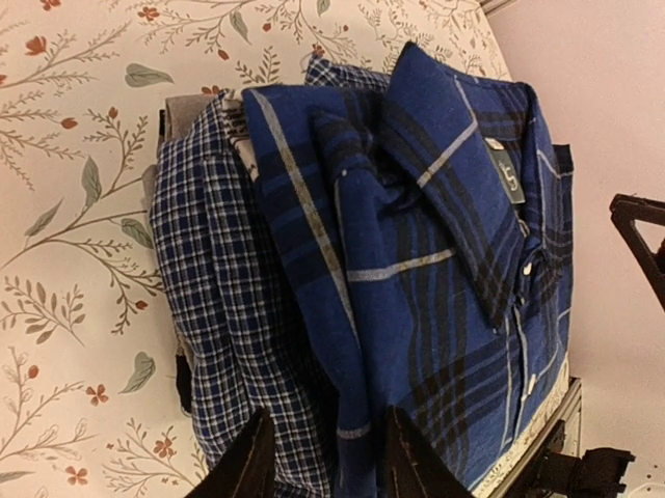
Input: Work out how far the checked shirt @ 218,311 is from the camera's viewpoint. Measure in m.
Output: 0.120 m.
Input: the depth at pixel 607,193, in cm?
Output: 44.6 cm.
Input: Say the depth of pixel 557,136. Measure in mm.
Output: 495 mm.
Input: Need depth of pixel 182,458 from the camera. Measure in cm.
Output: 17.2 cm.
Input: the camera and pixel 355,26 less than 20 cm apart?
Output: No.
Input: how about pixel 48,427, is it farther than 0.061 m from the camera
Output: Yes.
